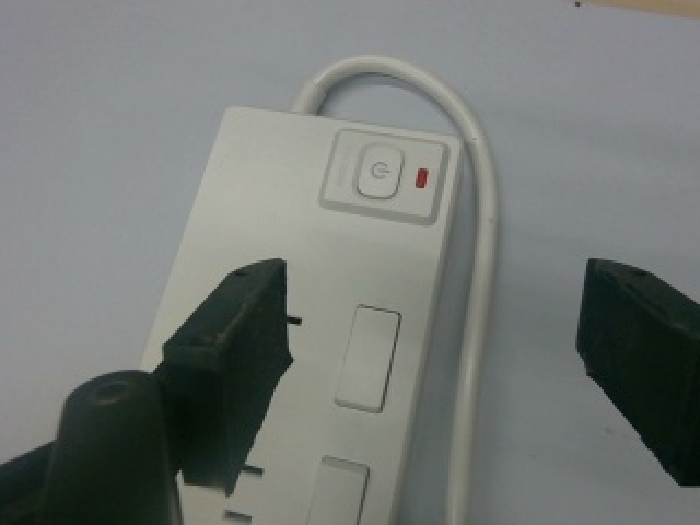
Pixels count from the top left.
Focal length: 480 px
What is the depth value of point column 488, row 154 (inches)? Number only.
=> 6.7
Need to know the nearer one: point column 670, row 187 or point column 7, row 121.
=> point column 670, row 187
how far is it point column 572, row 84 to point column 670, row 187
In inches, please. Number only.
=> 2.1
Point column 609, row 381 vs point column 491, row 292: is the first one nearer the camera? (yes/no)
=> yes
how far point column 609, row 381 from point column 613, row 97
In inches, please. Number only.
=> 5.2
